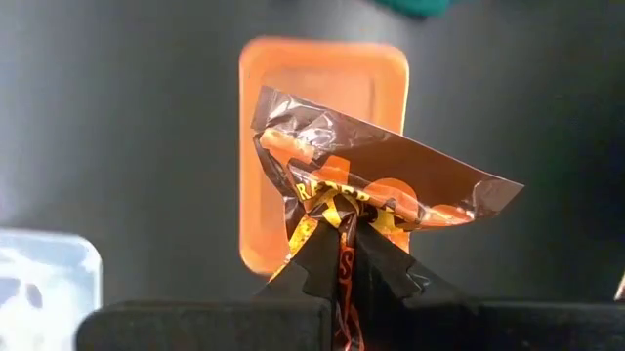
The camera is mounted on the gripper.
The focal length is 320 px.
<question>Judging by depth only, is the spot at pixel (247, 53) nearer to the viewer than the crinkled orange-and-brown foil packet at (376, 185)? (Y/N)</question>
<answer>N.</answer>
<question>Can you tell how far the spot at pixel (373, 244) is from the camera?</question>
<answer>8.5 centimetres.</answer>
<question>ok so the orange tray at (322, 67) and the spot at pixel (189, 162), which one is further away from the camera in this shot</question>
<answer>The spot at pixel (189, 162).</answer>
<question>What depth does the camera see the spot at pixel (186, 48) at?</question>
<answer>28.7 centimetres.</answer>
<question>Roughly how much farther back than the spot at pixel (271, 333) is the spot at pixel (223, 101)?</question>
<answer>26.5 centimetres.</answer>
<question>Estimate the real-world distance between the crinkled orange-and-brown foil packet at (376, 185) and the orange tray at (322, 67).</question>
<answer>19.8 centimetres.</answer>
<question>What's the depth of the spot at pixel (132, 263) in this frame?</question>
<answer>33.4 centimetres.</answer>
